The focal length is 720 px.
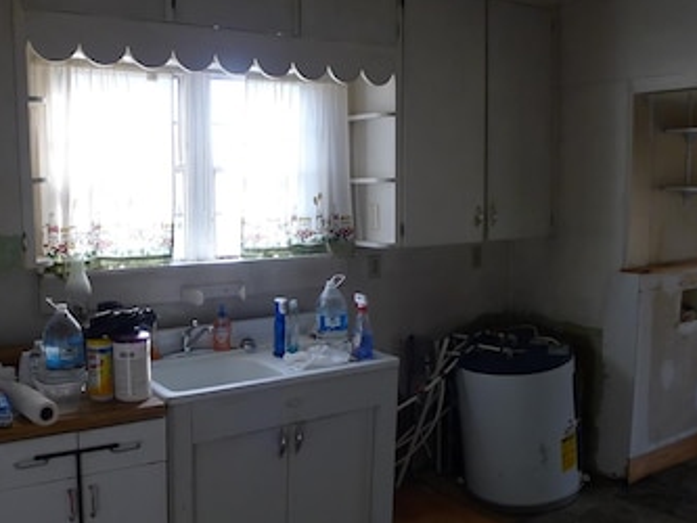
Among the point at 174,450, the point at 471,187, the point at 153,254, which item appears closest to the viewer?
the point at 174,450

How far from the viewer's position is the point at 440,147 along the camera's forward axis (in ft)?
10.7

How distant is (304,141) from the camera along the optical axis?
10.3 ft

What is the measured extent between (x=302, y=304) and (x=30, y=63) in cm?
151

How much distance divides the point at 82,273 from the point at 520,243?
243 cm

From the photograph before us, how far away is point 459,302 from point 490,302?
0.80 feet

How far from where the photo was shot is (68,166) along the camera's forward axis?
2.51 metres

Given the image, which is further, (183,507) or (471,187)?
(471,187)

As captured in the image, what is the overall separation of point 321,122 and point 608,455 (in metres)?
2.15

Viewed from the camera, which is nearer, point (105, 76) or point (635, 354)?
point (105, 76)

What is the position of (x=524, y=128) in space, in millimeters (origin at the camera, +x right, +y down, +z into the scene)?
(823, -636, 3630)

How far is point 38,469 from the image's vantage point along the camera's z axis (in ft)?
6.54

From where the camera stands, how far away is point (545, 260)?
392cm

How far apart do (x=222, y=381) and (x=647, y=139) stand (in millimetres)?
2360

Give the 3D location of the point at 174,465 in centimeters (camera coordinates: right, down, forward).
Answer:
(-57, 66, 228)

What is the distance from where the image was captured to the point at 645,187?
3.71 m

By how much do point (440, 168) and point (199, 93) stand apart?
1.11 meters

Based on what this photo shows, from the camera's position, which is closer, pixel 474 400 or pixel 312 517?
pixel 312 517

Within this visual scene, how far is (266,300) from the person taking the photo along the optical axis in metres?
3.11

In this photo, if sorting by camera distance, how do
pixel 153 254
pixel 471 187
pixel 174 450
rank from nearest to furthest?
pixel 174 450, pixel 153 254, pixel 471 187

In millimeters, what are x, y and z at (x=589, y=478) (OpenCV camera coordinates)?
(1160, 1066, 3738)

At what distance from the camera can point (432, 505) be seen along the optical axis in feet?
11.1

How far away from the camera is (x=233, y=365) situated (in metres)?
2.80
